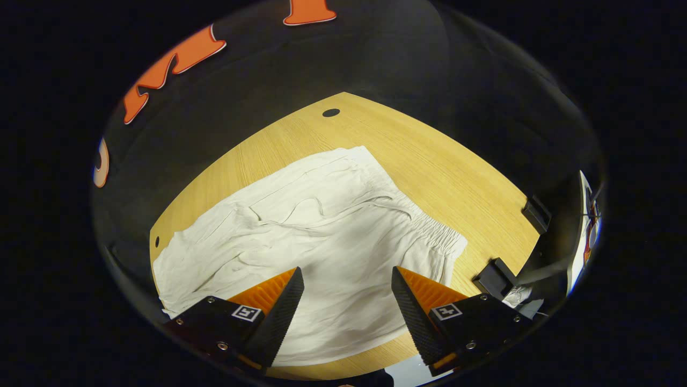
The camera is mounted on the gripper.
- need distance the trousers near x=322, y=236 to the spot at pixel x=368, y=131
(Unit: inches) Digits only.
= 11.0
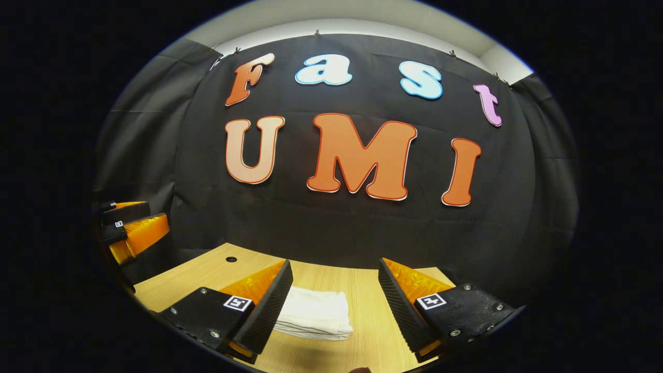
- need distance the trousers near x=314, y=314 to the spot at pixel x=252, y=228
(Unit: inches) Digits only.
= 21.0
